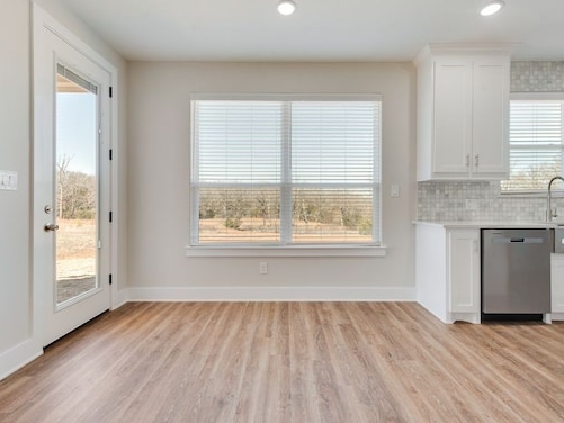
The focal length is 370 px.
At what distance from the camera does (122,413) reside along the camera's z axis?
187cm

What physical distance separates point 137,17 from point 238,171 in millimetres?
1687

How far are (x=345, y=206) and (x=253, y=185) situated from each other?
103cm

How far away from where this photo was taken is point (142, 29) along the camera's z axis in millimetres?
3262

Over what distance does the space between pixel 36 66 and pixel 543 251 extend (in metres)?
4.30

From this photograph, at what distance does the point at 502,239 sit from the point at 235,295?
2.65m

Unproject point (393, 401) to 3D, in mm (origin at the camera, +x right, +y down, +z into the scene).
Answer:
(599, 1018, 1980)

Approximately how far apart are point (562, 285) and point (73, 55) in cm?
465

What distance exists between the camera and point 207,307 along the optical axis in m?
3.76

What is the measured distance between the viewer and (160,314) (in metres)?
3.53

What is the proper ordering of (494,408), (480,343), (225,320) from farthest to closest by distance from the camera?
(225,320)
(480,343)
(494,408)

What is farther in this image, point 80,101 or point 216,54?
point 216,54

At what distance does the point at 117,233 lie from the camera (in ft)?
12.4

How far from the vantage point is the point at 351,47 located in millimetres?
3582

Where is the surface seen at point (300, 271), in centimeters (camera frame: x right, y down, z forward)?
(20, 66, 400)

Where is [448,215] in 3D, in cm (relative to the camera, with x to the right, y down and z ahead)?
(178, 4, 390)

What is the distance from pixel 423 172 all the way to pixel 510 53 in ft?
4.59

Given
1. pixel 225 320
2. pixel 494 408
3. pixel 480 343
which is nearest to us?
pixel 494 408

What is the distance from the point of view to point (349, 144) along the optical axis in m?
4.00

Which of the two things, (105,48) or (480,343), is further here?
(105,48)

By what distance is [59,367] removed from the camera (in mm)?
2404

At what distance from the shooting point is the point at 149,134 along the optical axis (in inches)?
158

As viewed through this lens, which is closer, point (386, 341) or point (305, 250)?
point (386, 341)
